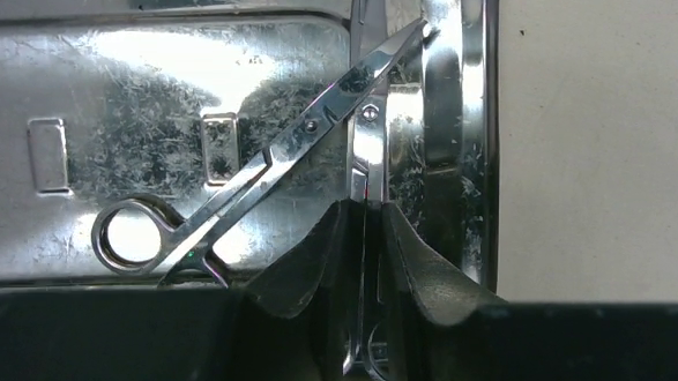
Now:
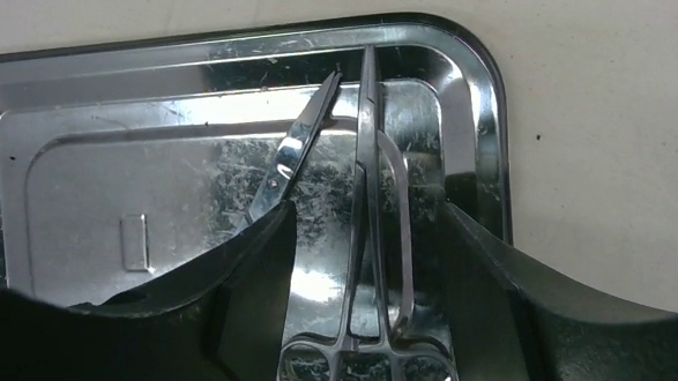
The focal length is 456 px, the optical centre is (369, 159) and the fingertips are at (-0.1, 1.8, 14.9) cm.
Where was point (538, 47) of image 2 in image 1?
out of view
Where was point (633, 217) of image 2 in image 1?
[606, 119]
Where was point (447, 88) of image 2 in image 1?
out of view
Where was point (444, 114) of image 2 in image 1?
[427, 7]
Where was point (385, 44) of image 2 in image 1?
out of view
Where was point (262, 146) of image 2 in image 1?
[217, 37]
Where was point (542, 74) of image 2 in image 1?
out of view
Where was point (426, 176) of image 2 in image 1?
[405, 72]
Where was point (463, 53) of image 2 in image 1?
out of view
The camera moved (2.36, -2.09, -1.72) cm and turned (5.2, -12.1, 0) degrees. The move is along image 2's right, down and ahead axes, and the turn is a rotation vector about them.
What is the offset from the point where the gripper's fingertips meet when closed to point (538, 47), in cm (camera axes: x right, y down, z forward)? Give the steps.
Match in image 1: out of view, so can't triangulate
Depth ≈ 15.7 cm
Right of the camera = (x − centre x) × depth / focal length = (538 − 369) × 15.7 / 456 = 5.8 cm
Down from the camera = (y − centre y) × depth / focal length = (47 − 159) × 15.7 / 456 = -3.9 cm
Offset = (right, down, depth) − fingertips = (5.8, -3.9, 15.7) − (-0.1, 1.8, 14.9) = (5.9, -5.7, 0.8) cm
Between the fingers? no
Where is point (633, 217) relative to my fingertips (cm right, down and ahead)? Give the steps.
Match in image 1: (606, 119)
Lens distortion: small
Without the rotation = (606, 119) rotated by (-5.2, 12.1, 0) degrees = (744, 158)
Disparity in x = 744 − 633 = 111 px
Pixels from centre = 744 − 369 = 375 px
Depth = (focal length × move right − pixels from centre × move ahead) / disparity = (456 × 2.36 − 375 × (-1.72)) / 111 = (1076.16 − (-645)) / 111 = 1721.16 / 111 = 15.5 cm
Right of the camera = (x − centre x) × depth / focal length = (633 − 369) × 15.5 / 456 = 9.0 cm
Down from the camera = (y − centre y) × depth / focal length = (217 − 159) × 15.5 / 456 = 2.0 cm
Offset = (right, down, depth) − fingertips = (9.0, 2.0, 15.5) − (-0.1, 1.8, 14.9) = (9.1, 0.2, 0.6) cm
Between the fingers? no
